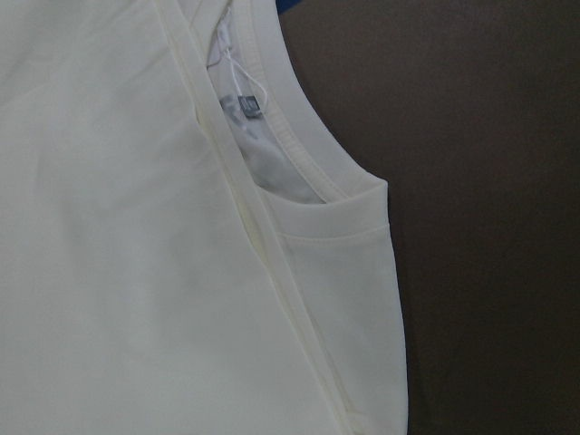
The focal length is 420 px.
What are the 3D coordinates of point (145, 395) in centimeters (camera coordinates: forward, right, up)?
(26.7, -9.3, -11.4)

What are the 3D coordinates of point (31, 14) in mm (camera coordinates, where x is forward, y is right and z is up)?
(339, -211, 164)

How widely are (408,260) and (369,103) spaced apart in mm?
89

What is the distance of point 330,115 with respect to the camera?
0.242m

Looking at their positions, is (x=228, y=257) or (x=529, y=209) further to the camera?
(x=228, y=257)

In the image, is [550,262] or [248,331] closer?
[550,262]

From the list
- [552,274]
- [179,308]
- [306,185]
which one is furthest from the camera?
[179,308]

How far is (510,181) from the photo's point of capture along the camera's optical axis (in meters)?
0.207

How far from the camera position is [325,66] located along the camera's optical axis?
245mm

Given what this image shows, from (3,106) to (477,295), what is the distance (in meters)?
0.376

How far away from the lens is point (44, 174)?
0.316m

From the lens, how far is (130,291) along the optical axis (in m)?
0.280

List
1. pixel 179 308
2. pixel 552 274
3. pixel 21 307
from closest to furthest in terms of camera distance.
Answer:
pixel 552 274, pixel 179 308, pixel 21 307

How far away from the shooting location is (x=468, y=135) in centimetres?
21.5

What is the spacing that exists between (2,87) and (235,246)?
0.837 ft

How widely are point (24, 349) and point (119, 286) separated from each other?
0.329ft

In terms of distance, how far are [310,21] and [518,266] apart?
0.587 ft

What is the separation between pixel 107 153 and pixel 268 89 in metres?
0.128

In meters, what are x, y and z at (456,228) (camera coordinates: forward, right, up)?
(0.214, 0.084, -0.006)

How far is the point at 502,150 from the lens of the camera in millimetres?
209

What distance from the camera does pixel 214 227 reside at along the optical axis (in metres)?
0.261

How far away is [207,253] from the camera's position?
262 millimetres

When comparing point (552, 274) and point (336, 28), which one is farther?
point (336, 28)
